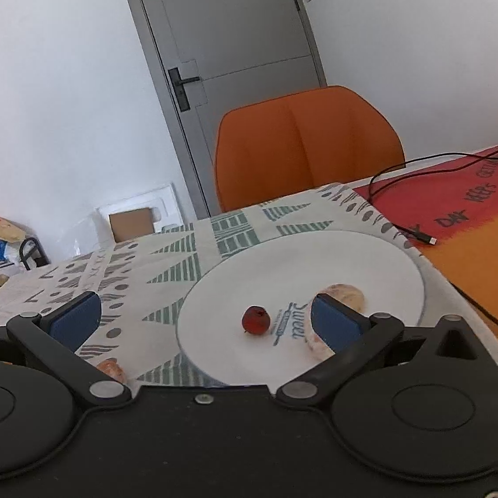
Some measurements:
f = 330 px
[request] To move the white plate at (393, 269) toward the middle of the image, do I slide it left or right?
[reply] left
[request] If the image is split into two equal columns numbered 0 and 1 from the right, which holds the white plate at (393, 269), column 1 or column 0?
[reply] column 0
